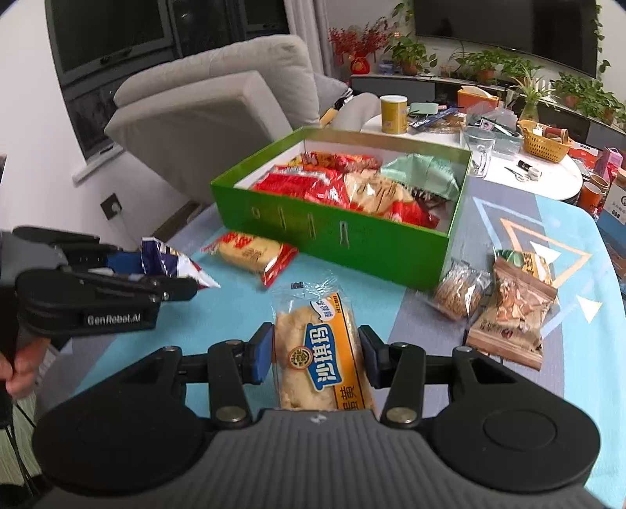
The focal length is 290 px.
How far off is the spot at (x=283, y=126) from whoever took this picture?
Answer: around 56.9 cm
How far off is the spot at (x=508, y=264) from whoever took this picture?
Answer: around 22.2 cm
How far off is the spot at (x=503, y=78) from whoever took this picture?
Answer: around 155.2 cm
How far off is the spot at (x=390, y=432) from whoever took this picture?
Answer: around 5.0 cm
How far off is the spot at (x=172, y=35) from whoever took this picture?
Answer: around 98.8 cm
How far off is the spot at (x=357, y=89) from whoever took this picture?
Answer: around 205.8 cm
